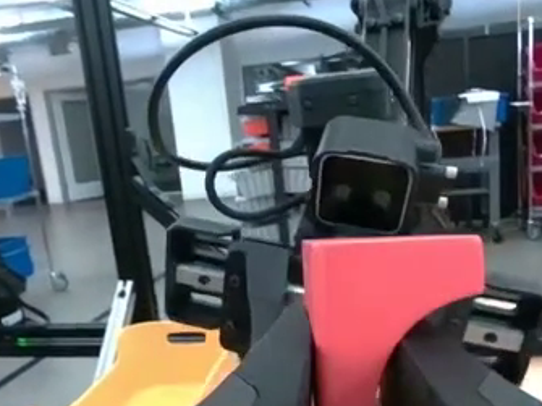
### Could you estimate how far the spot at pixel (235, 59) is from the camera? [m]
4.85 metres

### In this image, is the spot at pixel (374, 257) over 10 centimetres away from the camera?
no

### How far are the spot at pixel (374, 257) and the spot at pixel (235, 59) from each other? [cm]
495 centimetres

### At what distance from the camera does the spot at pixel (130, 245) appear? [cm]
63 centimetres

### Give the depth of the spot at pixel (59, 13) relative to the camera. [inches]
186 inches

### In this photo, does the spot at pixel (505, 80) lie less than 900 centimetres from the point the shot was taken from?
yes

